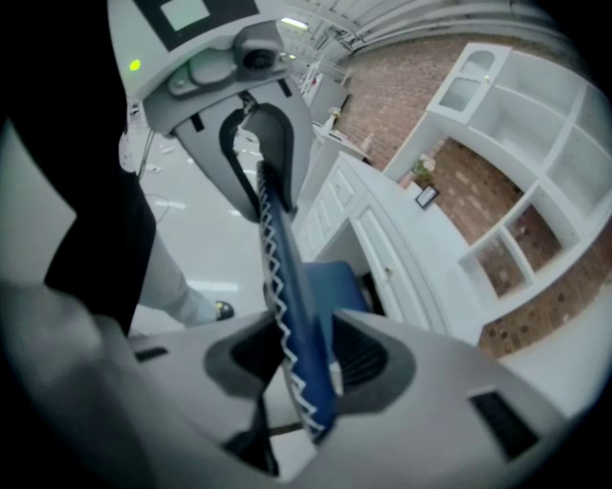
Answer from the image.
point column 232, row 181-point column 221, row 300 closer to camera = point column 232, row 181
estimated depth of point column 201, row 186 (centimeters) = 112
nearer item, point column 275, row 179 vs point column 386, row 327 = point column 386, row 327
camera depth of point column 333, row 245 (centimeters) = 79
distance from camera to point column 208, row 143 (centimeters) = 8
